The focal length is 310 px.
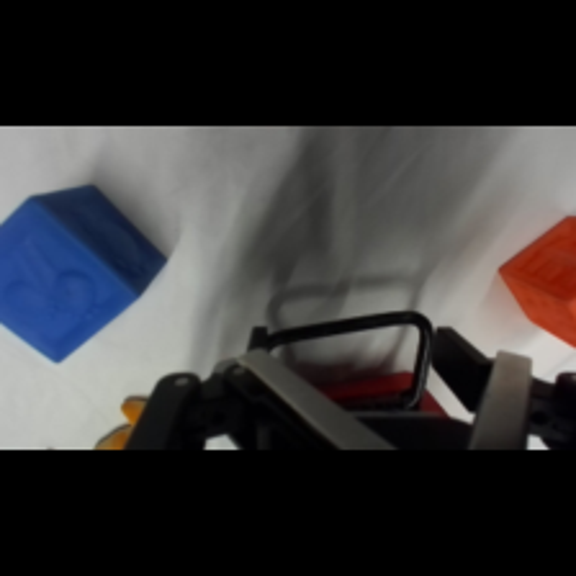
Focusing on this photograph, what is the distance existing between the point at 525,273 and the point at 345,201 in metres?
0.125

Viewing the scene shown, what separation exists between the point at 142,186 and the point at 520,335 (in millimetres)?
278

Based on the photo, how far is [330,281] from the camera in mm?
202

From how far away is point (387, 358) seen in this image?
0.229 m

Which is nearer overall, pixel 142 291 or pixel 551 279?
pixel 142 291

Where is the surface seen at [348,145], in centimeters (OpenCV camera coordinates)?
(3.3, -8.2, 17.3)

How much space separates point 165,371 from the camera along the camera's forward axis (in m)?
0.214

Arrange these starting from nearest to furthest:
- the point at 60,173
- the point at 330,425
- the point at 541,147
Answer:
the point at 330,425 → the point at 60,173 → the point at 541,147

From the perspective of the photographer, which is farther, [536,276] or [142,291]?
[536,276]

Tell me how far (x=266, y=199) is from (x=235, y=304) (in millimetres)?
69

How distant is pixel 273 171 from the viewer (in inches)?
6.87

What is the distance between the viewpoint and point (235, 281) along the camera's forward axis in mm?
195

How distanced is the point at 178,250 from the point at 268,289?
59mm

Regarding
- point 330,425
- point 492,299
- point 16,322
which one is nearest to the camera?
point 330,425

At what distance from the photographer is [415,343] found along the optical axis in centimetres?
22.7

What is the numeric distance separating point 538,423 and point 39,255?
0.199m

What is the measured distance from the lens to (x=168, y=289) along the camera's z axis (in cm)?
19.3

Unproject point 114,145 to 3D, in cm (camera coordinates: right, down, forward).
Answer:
(-9.1, -7.7, 16.2)

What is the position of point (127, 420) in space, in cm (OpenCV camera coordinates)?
(-11.7, 9.4, 22.6)

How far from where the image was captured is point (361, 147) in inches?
6.87

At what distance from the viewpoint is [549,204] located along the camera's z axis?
0.651 feet

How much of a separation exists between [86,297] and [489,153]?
0.230 meters

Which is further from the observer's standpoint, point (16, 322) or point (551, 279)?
point (551, 279)
